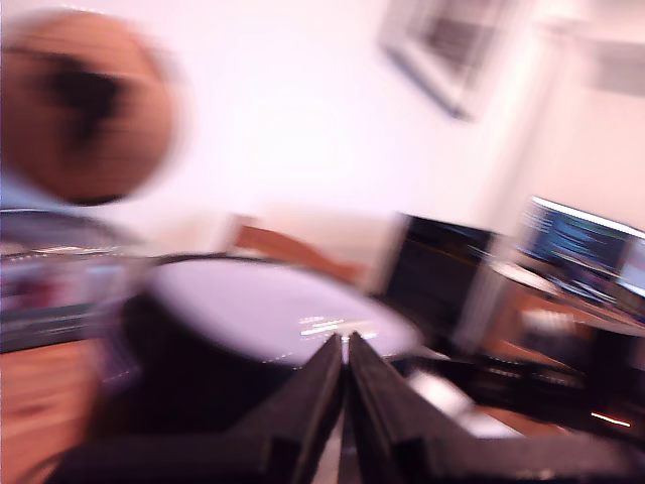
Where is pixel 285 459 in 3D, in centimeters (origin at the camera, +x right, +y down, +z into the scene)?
(-0.6, 3.1, 6.4)

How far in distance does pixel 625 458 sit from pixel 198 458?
50 mm

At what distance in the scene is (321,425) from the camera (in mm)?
90

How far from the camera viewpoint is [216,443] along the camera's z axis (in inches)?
2.27

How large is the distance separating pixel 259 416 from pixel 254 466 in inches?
1.32

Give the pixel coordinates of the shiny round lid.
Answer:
[262, 309]

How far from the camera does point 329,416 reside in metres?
0.098

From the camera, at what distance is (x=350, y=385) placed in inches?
4.51

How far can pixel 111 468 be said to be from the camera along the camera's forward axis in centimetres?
5.4

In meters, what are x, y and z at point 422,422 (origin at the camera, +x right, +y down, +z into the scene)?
(0.017, 0.033, 0.082)

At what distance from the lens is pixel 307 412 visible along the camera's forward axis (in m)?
0.086

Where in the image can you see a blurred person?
(86, 107)

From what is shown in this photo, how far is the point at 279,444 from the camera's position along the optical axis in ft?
0.203

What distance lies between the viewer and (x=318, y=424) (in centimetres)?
8.7
